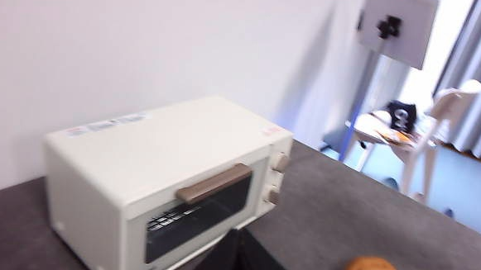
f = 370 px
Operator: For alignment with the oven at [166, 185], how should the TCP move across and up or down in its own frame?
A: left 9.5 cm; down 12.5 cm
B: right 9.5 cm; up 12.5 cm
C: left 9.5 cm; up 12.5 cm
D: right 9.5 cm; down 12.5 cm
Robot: A
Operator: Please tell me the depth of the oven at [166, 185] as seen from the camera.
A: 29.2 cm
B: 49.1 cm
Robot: B
